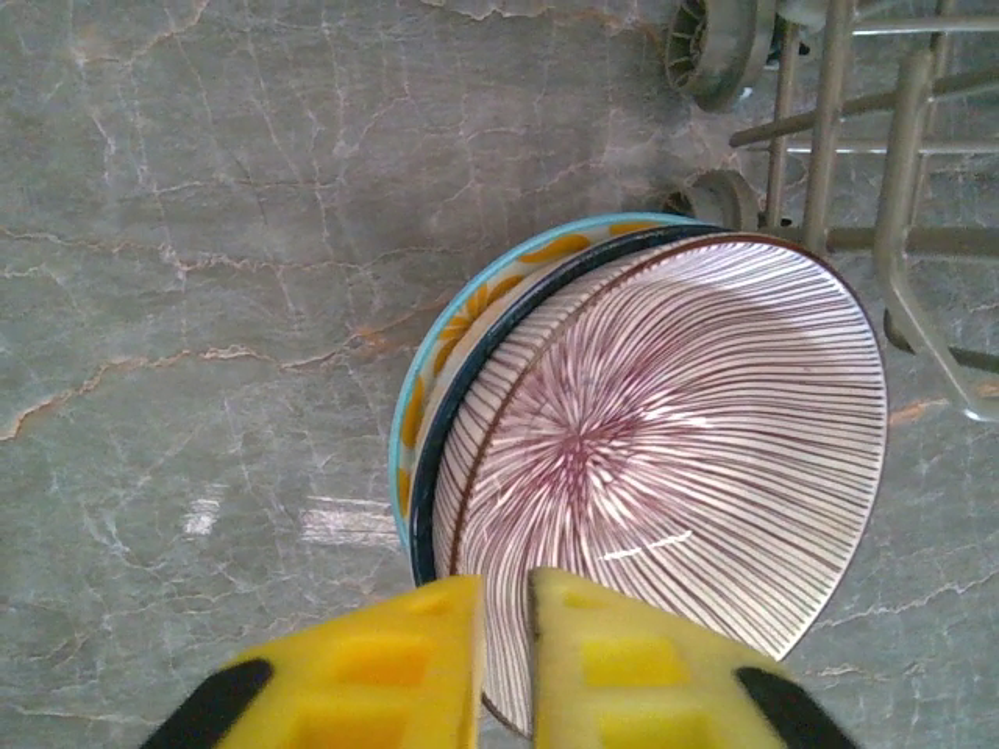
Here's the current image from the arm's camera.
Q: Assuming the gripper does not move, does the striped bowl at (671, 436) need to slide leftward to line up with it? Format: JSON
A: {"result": true}
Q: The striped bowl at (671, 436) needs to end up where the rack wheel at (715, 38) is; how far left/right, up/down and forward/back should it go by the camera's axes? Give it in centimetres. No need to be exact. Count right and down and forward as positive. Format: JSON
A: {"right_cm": 1, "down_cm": -11, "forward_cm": 0}
